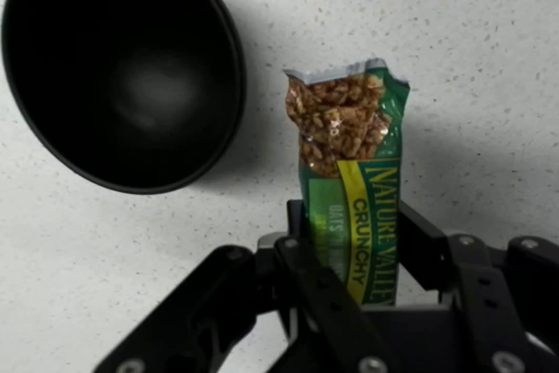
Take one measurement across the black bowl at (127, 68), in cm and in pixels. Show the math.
Real span ≈ 12.0 cm
Edges: (14, 96), (244, 96)
Span in pixels = 244 - 14 = 230 px
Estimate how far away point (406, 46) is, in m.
0.22
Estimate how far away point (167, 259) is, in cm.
29.9
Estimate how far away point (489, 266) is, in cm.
11.5
